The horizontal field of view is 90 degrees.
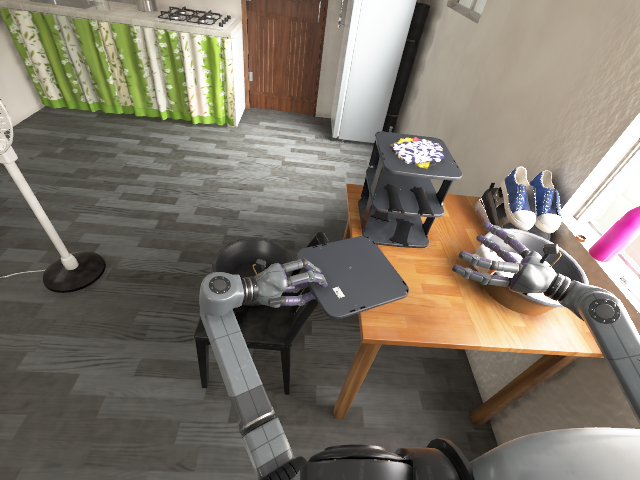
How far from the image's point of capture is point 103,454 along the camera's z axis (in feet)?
4.032

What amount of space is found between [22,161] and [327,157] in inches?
95.33

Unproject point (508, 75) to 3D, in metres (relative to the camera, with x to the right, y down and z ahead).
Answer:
(0.919, -0.802, 1.574)

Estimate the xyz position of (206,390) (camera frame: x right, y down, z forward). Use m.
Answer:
(-0.506, 0.670, 1.438)

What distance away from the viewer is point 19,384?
4.480 feet

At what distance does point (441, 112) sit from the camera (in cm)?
230.4

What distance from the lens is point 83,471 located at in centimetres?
118.6

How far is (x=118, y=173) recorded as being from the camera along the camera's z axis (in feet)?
8.187

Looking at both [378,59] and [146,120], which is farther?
[146,120]

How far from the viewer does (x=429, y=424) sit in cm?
144.8

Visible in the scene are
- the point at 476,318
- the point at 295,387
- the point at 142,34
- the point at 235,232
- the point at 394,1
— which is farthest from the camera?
the point at 142,34

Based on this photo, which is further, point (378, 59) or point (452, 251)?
point (378, 59)

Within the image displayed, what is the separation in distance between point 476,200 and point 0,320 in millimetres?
2310

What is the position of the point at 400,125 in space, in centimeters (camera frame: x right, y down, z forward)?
(80.9, -115.0, 324.3)

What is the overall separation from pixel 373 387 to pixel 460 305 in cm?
75.7

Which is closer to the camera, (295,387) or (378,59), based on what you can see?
(295,387)

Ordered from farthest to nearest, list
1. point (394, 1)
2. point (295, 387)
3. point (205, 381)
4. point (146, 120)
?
point (146, 120)
point (394, 1)
point (295, 387)
point (205, 381)

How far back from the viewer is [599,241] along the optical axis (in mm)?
1025

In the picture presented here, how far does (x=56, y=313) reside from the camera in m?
1.613

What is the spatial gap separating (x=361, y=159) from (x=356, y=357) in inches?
92.92

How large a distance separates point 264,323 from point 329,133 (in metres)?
2.656

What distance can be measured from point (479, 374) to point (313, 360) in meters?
0.824

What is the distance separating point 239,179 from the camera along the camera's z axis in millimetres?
2632
